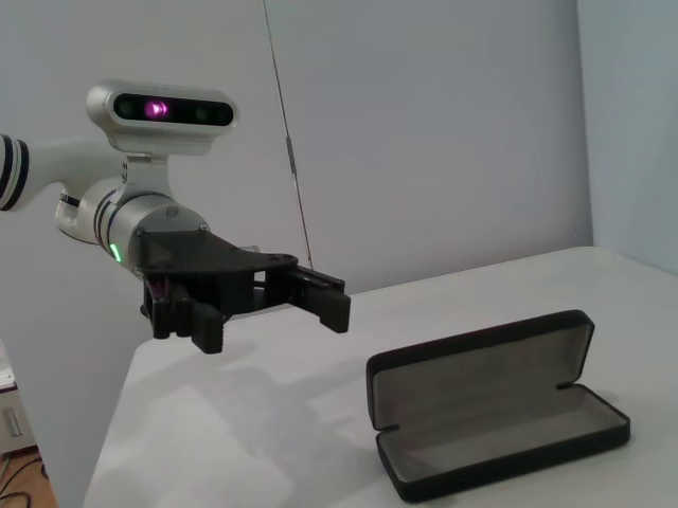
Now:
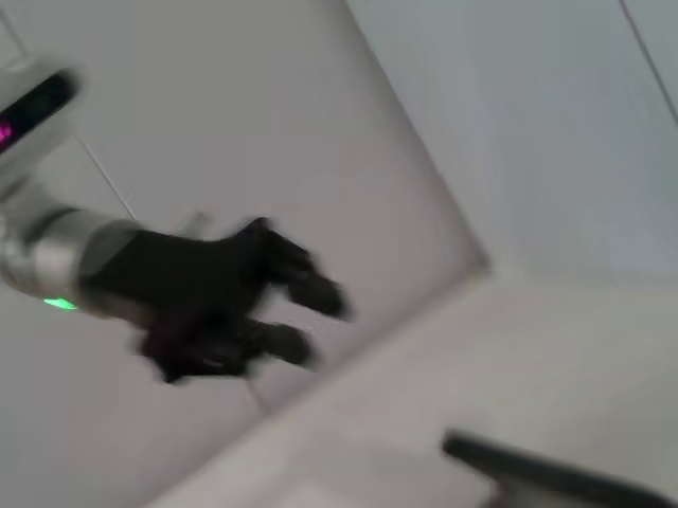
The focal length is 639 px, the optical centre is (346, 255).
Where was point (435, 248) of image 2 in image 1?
[544, 173]
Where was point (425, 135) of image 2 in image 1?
[586, 49]
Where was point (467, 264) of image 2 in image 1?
[569, 201]
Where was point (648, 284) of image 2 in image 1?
out of view
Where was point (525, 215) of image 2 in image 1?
[662, 167]
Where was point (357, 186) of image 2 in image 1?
[493, 78]
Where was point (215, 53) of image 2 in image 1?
out of view
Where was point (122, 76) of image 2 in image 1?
out of view
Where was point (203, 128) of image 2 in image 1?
out of view
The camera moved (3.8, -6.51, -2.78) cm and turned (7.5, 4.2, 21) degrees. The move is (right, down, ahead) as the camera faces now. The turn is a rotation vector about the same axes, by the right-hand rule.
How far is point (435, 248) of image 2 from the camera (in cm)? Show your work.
Match in image 1: (544, 173)
Lens distortion: small
Corrected for the turn = (544, 173) rotated by (-7.5, -4.2, -21) degrees = (466, 201)
Parallax in y = 201 − 248 = -47 px
Pixels from centre = 201 − 255 = -54 px
Depth = (focal length × move down − pixels from centre × move ahead) ÷ parallax = (639 × (-6.51) − (-54) × (-2.78)) ÷ (-47) = (-4159.89 − 150.12) ÷ (-47) = -4310.01 ÷ (-47) = 91.7 cm
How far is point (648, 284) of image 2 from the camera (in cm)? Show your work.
Match in image 1: out of view, so can't triangulate
Depth by eye ≈ 67.5 cm
